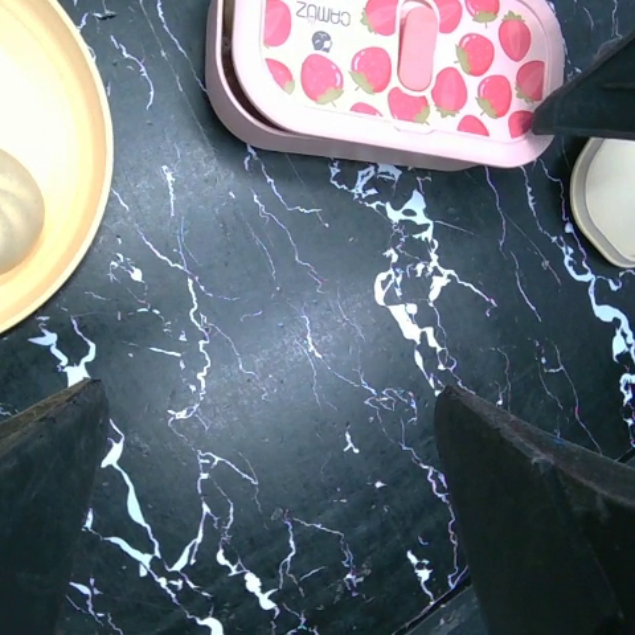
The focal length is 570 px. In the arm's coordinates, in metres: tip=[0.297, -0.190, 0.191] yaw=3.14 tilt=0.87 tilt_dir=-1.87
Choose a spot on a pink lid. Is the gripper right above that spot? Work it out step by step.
Pink lid: at (418, 76)
Spot straight below the gripper: (169, 338)
Offset right in the picture ≈ 0.117 m
Offset up in the picture ≈ 0.134 m
Picture right, in the arm's axes = (cos(yaw), sin(yaw)) = (cos(3.14), sin(3.14)) = (-1.000, 0.002)
Picture up, in the arm's axes = (-sin(yaw), cos(yaw)) = (-0.002, -1.000)
Move = offset right · picture right + offset up · picture up = 0.117 · (-1.000, 0.002) + 0.134 · (-0.002, -1.000) = (-0.117, -0.134) m
New position = tip + move = (0.297, -0.190) + (-0.117, -0.134) = (0.180, -0.324) m
Length of the move = √((-0.117)² + (-0.134)²) = 0.178 m
Lined up (within 0.02 m)? 0.178 ≥ 0.02, so no
